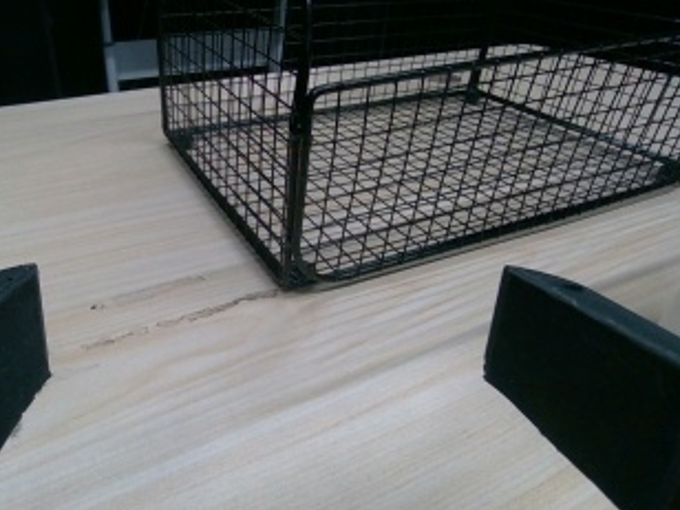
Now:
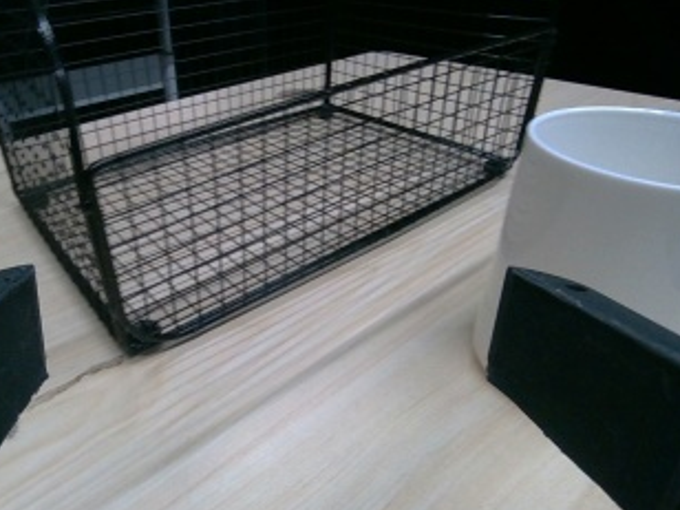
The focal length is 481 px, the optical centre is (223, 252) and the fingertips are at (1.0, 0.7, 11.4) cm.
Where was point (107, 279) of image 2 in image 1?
[293, 206]
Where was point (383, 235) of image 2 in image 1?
[543, 221]
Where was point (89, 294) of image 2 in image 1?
[244, 229]
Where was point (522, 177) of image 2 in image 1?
out of view
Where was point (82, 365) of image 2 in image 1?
[239, 291]
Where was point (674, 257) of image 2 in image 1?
out of view
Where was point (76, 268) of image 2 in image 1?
[229, 205]
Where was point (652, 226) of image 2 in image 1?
out of view
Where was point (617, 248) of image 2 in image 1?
out of view
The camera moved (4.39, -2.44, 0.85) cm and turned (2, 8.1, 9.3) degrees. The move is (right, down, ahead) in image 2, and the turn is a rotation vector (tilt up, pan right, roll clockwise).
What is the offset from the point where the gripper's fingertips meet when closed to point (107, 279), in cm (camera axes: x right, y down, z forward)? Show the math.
In image 1: (293, 206)
Lens distortion: small
Corrected for the turn = (293, 206) rotated by (-2, -8.1, -9.3) degrees = (218, 218)
Parallax in x = 218 − 107 = 111 px
Pixels from centre = 218 − 223 = -5 px
Depth = (focal length × move right − pixels from centre × move ahead) ÷ parallax = (481 × 4.39 − (-5) × 0.85) ÷ 111 = (2111.59 − (-4.25)) ÷ 111 = 2115.84 ÷ 111 = 19.1 cm
Right of the camera = (x − centre x) × depth ÷ focal length = (107 − 223) × 19.1 ÷ 481 = -4.6 cm
Down from the camera = (y − centre y) × depth ÷ focal length = (279 − 252) × 19.1 ÷ 481 = 1.1 cm
Offset = (right, down, depth) − fingertips = (-4.6, 1.1, 19.1) − (1.0, 0.7, 11.4) = (-5.6, 0.4, 7.7) cm
Between the fingers? no
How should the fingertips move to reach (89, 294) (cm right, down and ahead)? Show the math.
In image 1: (244, 229)
Lens distortion: small
Corrected for the turn = (244, 229) rotated by (-2, -8.1, -9.3) degrees = (173, 248)
Parallax in x = 173 − 89 = 84 px
Pixels from centre = 173 − 223 = -50 px
Depth = (focal length × move right − pixels from centre × move ahead) ÷ parallax = (481 × 4.39 − (-50) × 0.85) ÷ 84 = (2111.59 − (-42.5)) ÷ 84 = 2154.09 ÷ 84 = 25.6 cm
Right of the camera = (x − centre x) × depth ÷ focal length = (89 − 223) × 25.6 ÷ 481 = -7.1 cm
Down from the camera = (y − centre y) × depth ÷ focal length = (294 − 252) × 25.6 ÷ 481 = 2.2 cm
Offset = (right, down, depth) − fingertips = (-7.1, 2.2, 25.6) − (1.0, 0.7, 11.4) = (-8.1, 1.5, 14.2) cm
Between the fingers? no
